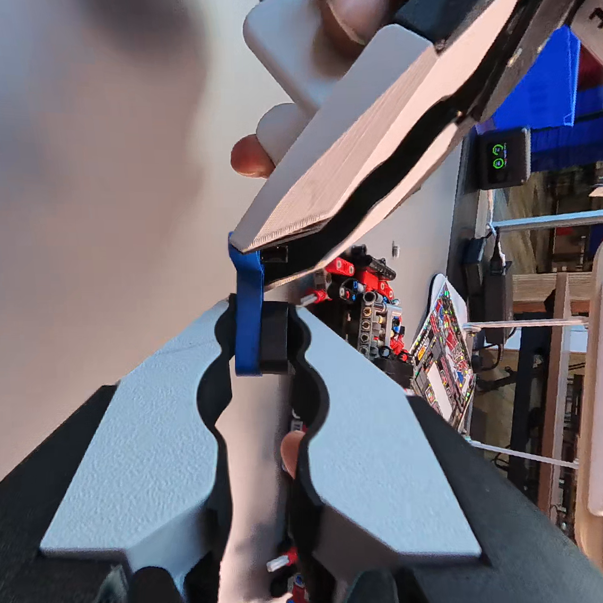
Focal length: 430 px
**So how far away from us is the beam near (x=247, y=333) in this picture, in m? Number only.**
0.122

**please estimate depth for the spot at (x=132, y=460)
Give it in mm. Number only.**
72

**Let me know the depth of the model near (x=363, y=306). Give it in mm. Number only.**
266

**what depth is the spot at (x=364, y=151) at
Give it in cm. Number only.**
11.3

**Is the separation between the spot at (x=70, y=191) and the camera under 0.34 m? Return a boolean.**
true

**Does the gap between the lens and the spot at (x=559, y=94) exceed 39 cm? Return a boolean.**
true

